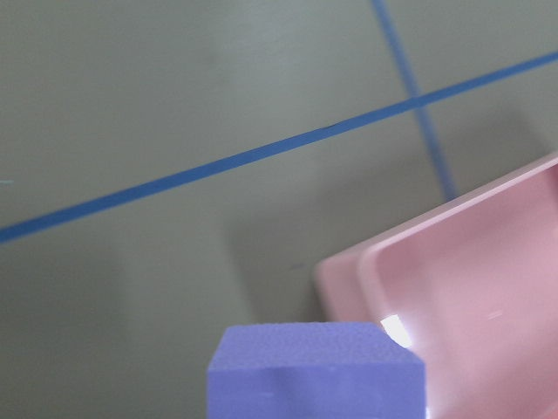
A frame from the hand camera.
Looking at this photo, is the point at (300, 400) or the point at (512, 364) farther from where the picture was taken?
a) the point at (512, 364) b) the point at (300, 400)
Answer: a)
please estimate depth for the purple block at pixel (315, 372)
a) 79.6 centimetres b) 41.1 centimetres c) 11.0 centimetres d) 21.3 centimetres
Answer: c)
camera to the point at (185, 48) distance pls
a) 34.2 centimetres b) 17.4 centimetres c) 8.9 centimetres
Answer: a)
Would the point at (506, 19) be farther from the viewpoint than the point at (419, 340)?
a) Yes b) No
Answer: a)
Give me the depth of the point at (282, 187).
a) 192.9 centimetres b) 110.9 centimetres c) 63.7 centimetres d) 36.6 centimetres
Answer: d)
